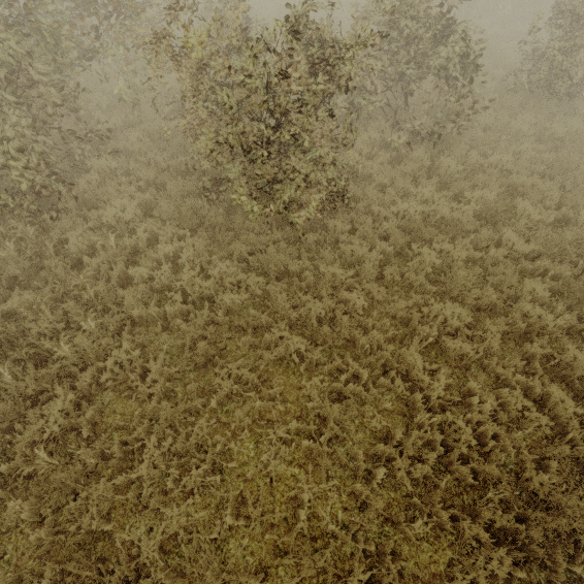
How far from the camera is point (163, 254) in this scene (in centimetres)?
626

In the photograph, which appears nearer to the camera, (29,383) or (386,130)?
(29,383)

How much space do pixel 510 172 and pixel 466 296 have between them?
186 inches

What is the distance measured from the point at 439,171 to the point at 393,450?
21.9 ft

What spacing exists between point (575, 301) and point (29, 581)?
8914mm

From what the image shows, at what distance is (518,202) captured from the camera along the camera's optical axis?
23.9ft

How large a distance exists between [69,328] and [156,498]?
3.01 m

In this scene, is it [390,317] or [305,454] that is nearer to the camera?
[305,454]

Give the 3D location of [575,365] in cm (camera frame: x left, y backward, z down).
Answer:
(-433, -516, 112)

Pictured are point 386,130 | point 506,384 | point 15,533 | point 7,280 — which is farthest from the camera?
point 386,130

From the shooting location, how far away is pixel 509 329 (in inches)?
217

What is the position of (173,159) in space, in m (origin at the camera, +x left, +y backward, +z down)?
(3.07, -8.43, -3.44)

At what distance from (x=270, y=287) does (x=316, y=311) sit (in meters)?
0.94

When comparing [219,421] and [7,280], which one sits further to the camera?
[7,280]

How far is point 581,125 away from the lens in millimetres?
9270

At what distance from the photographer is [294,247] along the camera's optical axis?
21.0 ft

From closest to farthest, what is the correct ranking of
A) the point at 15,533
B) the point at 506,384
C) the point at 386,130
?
the point at 15,533 → the point at 506,384 → the point at 386,130

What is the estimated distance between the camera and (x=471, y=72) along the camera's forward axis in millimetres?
7153

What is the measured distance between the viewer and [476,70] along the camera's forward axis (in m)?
7.02

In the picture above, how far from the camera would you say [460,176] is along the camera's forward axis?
8.29 metres

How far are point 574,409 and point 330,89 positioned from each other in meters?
5.73

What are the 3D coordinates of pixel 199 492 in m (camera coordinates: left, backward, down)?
(1.19, -4.27, 2.58)

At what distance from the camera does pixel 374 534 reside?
4.19 metres
